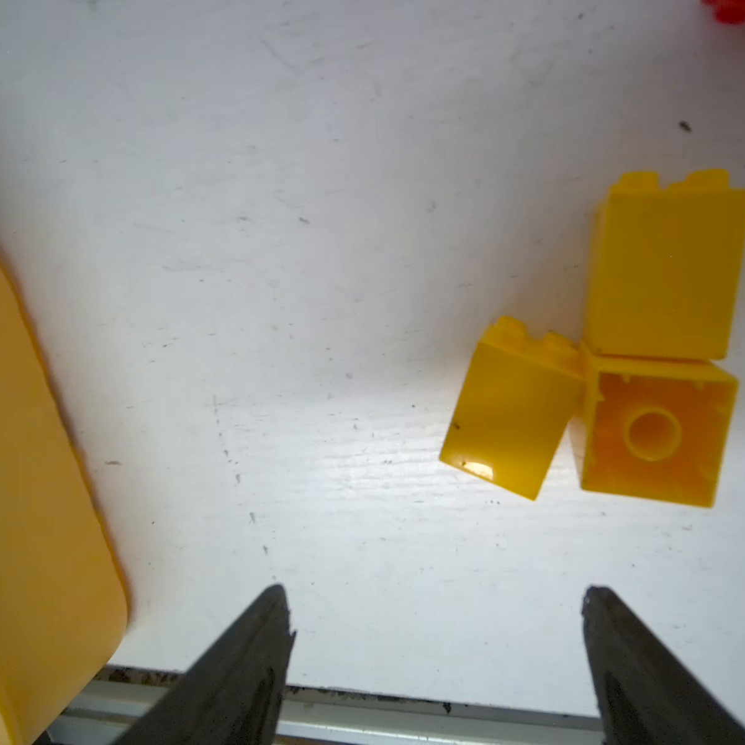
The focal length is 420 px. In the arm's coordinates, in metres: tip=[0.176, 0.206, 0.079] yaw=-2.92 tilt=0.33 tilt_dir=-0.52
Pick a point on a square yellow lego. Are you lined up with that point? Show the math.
Square yellow lego: pixel (670, 236)
Spot straight below the gripper: (471, 462)
Error right in the image: about 0.052 m
Error up in the image: about 0.076 m
Image right, in the arm's axes = (cos(yaw), sin(yaw)) = (cos(-2.92), sin(-2.92)) = (-0.976, -0.220)
Image up, in the arm's axes = (-sin(yaw), cos(yaw)) = (0.220, -0.976)
Move = error right * image right + error up * image up = 0.052 * (-0.976, -0.220) + 0.076 * (0.220, -0.976) = (-0.034, -0.086) m
Goal = tip + move = (0.176, 0.206) + (-0.034, -0.086) = (0.142, 0.120) m
Distance to move = sqrt((-0.034)^2 + (-0.086)^2) = 0.092 m
Lined up (within 0.02 m)? 0.092 >= 0.02, so no
